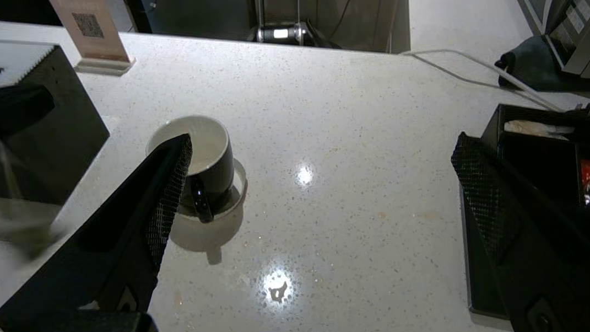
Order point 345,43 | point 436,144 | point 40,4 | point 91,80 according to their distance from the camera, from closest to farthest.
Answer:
point 436,144 < point 91,80 < point 40,4 < point 345,43

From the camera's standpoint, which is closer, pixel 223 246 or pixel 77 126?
pixel 223 246

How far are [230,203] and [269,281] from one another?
4.45 inches

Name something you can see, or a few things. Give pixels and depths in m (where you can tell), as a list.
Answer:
- cup (206, 148): 0.382 m
- tea bag (23, 235): 0.432 m
- sign (87, 20): 0.592 m
- black tissue box (23, 126)

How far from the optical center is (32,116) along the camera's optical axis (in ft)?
0.563

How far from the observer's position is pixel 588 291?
6.9cm

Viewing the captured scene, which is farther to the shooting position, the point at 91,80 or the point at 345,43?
the point at 345,43

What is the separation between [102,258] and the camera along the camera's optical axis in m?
0.073

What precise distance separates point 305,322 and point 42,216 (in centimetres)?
35.9

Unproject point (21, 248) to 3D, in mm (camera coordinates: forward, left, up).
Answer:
(421, 329, -99)

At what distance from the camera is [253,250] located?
0.406 metres

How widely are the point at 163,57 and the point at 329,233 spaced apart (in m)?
0.478

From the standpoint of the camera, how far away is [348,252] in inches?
15.68

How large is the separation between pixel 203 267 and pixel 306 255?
0.381ft

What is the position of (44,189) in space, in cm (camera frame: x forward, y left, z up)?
(43.0, 30.8, -2.9)

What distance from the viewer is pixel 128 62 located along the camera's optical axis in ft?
2.140

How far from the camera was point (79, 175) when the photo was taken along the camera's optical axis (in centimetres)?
48.1

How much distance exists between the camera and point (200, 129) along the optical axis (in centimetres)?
40.0
